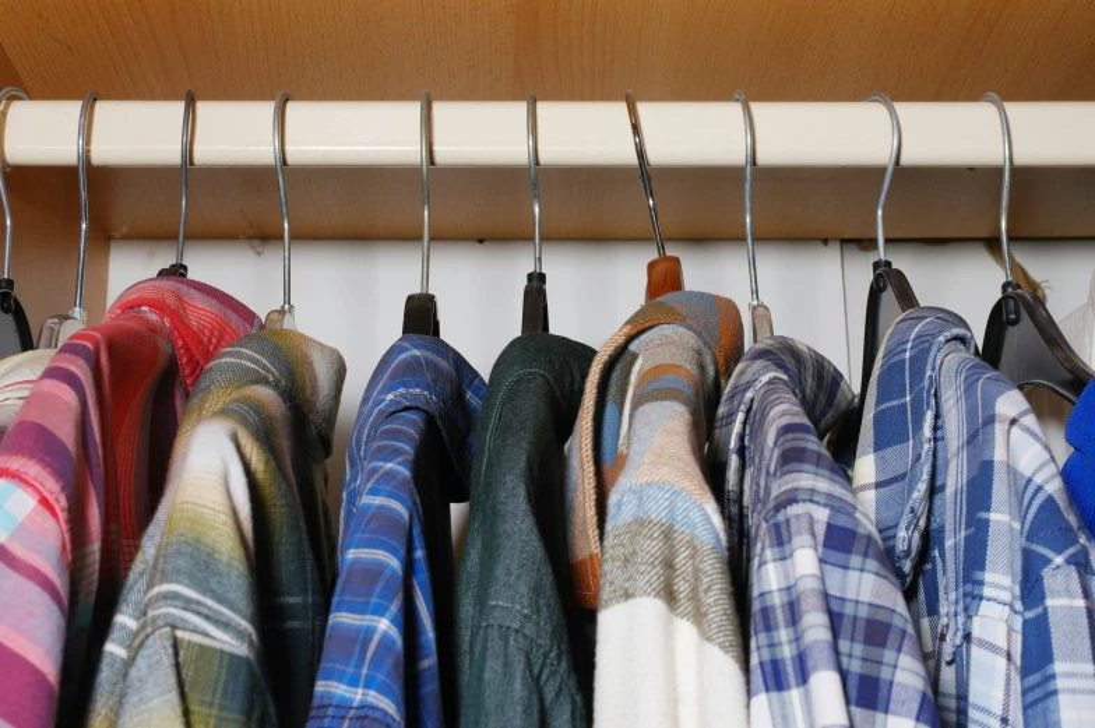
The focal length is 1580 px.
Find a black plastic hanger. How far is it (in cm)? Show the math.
Position in the image: (884, 273)
Edges: (859, 410), (893, 102)
Apparent size = sqrt((893 - 859)**2 + (410 - 102)**2) = 310 px
True size ~ 15.4 cm
Distance from the camera = focal length * true size / apparent size = 1580 * 15.4 / 310 = 78.5 cm
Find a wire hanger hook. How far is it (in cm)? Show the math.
Position in the image: (887, 169)
Edges: (882, 261), (888, 97)
Apparent size = sqrt((888 - 882)**2 + (261 - 97)**2) = 164 px
True size ~ 8.1 cm
Distance from the camera = focal length * true size / apparent size = 1580 * 8.1 / 164 = 78.0 cm
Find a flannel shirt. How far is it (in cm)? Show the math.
Position in the image: (809, 555)
Edges: (756, 345), (856, 725)
Apparent size = sqrt((856 - 756)**2 + (725 - 345)**2) = 393 px
True size ~ 15.1 cm
Distance from the camera = focal length * true size / apparent size = 1580 * 15.1 / 393 = 60.7 cm
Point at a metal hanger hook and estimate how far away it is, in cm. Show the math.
Position in the image: (83, 203)
Edges: (80, 320), (88, 91)
Apparent size = sqrt((88 - 80)**2 + (320 - 91)**2) = 229 px
True size ~ 11.2 cm
Distance from the camera = focal length * true size / apparent size = 1580 * 11.2 / 229 = 77.3 cm
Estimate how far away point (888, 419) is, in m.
0.692
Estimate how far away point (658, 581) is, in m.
0.597
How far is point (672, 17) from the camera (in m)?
0.859
